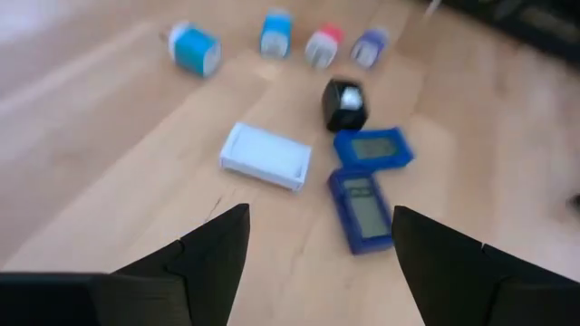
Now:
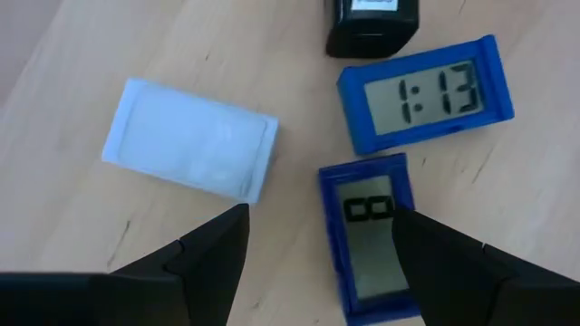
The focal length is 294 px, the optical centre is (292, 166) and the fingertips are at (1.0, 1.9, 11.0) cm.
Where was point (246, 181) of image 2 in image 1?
[298, 172]
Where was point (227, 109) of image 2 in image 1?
[288, 140]
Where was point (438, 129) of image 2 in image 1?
[382, 160]
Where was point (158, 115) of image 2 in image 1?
[253, 139]
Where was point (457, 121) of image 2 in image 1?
[390, 158]
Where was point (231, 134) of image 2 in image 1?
[290, 151]
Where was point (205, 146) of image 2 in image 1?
[277, 154]
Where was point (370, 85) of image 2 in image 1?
[351, 139]
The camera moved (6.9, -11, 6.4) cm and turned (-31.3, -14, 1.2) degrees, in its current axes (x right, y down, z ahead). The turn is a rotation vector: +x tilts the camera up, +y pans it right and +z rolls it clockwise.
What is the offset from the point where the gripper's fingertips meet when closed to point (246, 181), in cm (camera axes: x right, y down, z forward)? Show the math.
In image 1: (298, 172)
Lens distortion: small
With the camera's turn undone = (298, 172) rotated by (31.3, 14, -1.2) degrees = (379, -10)
Shift in y = -10 - 181 = -191 px
Pixels from centre = -10 - 166 = -176 px
Depth = (focal length · move down - pixels from centre · move ahead) / shift = (294 · (-11) - (-176) · 6.4) / (-191) = (-3234 - (-1126.4)) / (-191) = -2107.6 / (-191) = 11.0 cm
Right of the camera = (x - centre x) · depth / focal length = (246 - 292) · 11.0 / 294 = -1.7 cm
Down from the camera = (y - centre y) · depth / focal length = (181 - 166) · 11.0 / 294 = 0.6 cm
From the fingertips = (right, down, depth) - fingertips = (-1.7, 0.6, 11.0) - (1.0, 1.9, 11.0) = (-2.7, -1.3, 0.0) cm
Would the fingertips close on that exact spot? maybe
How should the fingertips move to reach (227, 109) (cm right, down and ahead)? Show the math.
In image 1: (288, 140)
Lens distortion: small
With the camera's turn undone = (288, 140) rotated by (31.3, 14, -1.2) degrees = (368, -56)
Shift in y = -56 - 109 = -165 px
Pixels from centre = -56 - 166 = -222 px
Depth = (focal length · move down - pixels from centre · move ahead) / shift = (294 · (-11) - (-222) · 6.4) / (-165) = (-3234 - (-1420.8)) / (-165) = -1813.2 / (-165) = 11.0 cm
Right of the camera = (x - centre x) · depth / focal length = (227 - 292) · 11.0 / 294 = -2.4 cm
Down from the camera = (y - centre y) · depth / focal length = (109 - 166) · 11.0 / 294 = -2.1 cm
From the fingertips = (right, down, depth) - fingertips = (-2.4, -2.1, 11.0) - (1.0, 1.9, 11.0) = (-3.4, -4.0, 0.0) cm
Would the fingertips close on that exact spot? no
